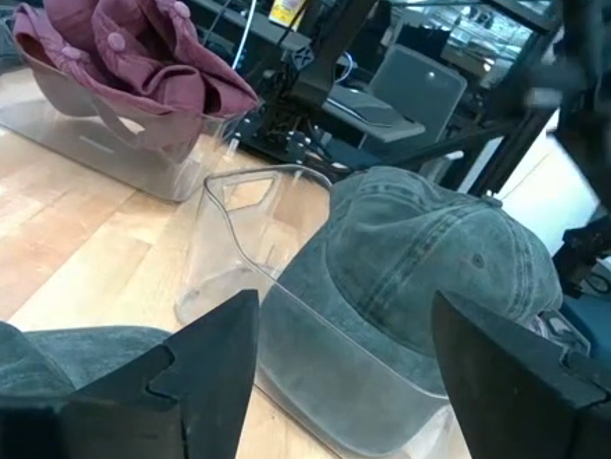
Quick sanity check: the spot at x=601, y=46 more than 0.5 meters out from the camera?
No
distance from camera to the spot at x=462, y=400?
Seen from the camera, the spot at x=462, y=400 lies at a depth of 0.085 meters.
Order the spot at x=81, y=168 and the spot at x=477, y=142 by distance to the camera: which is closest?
Of the spot at x=81, y=168 and the spot at x=477, y=142, the camera is closer to the spot at x=81, y=168.
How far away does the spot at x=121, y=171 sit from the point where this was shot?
The spot at x=121, y=171 is at a depth of 0.483 meters.
